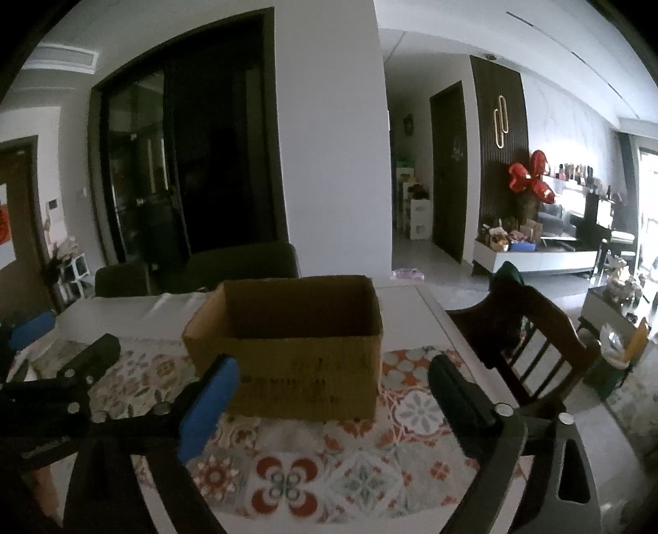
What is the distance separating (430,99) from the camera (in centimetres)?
253.2

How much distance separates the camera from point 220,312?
0.360m

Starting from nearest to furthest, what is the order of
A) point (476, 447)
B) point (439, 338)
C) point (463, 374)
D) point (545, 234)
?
point (476, 447) < point (463, 374) < point (439, 338) < point (545, 234)

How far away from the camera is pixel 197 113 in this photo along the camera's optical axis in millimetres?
1174

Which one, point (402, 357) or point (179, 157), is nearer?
point (402, 357)

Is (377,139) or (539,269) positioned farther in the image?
(539,269)

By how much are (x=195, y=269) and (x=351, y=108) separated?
1.106 metres

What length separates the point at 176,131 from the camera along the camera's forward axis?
1.197 meters

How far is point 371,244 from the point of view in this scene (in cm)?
145.2

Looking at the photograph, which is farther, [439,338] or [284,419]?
[439,338]

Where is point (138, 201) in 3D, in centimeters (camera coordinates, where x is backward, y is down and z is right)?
(-136.3, -58.8, -140.1)

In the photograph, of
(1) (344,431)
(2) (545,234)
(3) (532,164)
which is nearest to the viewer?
(1) (344,431)

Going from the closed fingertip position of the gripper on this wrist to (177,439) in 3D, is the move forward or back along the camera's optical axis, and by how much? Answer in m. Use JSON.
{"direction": "back", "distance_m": 0.069}

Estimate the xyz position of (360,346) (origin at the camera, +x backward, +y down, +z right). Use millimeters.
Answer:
(-242, 62, 27)

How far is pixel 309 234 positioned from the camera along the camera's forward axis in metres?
1.410

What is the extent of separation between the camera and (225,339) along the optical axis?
246 millimetres

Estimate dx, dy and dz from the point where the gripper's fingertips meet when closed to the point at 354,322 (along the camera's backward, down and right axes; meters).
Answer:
(-0.266, 0.025, 0.033)

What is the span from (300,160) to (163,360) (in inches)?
45.58

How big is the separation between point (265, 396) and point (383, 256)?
129.7cm

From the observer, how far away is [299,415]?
0.304 meters

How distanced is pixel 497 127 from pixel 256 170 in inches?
85.43

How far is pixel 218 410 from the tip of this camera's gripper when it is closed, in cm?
6.5

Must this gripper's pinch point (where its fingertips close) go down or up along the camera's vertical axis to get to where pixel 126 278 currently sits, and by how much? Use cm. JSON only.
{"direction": "up", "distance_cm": 5.4}

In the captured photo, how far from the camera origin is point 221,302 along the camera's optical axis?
368 mm

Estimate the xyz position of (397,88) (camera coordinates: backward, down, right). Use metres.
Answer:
(-2.771, -2.809, 0.932)

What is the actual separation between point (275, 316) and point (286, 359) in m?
0.152

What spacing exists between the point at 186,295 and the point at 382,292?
578mm
